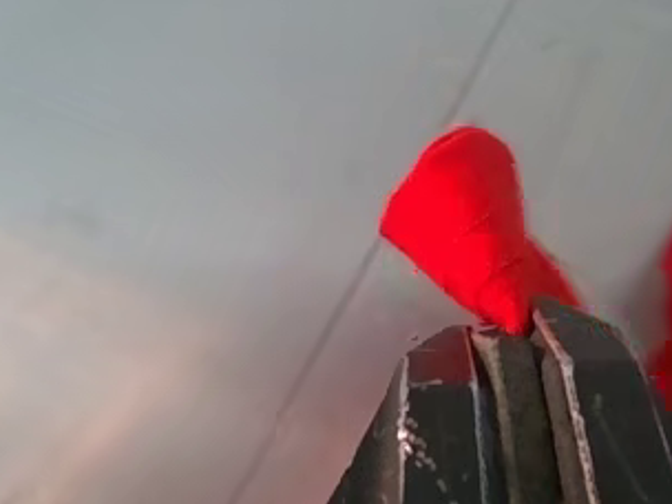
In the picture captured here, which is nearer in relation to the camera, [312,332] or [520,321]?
[520,321]

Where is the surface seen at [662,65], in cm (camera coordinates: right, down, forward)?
(7.5, -4.3, 19.6)

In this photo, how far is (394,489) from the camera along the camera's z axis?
6.0cm

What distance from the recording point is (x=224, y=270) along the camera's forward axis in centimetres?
15.6

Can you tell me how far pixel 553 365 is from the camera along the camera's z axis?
0.069 m

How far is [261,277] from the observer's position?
154 mm

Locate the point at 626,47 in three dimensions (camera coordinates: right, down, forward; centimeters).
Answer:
(6.8, -4.8, 20.1)

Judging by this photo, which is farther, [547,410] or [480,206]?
[480,206]

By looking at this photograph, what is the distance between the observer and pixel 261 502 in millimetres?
126

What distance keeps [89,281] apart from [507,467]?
10.8 centimetres

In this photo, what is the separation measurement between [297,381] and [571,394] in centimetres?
7.8

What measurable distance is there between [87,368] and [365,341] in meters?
0.045

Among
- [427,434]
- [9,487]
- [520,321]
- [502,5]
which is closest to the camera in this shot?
[427,434]

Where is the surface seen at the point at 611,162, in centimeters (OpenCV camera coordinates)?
(5.6, -1.8, 17.4)

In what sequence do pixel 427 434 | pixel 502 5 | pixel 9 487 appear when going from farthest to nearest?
1. pixel 502 5
2. pixel 9 487
3. pixel 427 434

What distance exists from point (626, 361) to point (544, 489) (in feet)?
0.042

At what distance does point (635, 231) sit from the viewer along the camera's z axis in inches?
6.27

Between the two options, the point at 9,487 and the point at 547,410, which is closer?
the point at 547,410

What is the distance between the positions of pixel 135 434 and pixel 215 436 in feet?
0.040

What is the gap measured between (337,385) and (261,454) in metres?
0.016

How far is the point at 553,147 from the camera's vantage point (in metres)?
0.178

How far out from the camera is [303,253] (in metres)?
0.157

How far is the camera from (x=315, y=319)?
14.7 centimetres
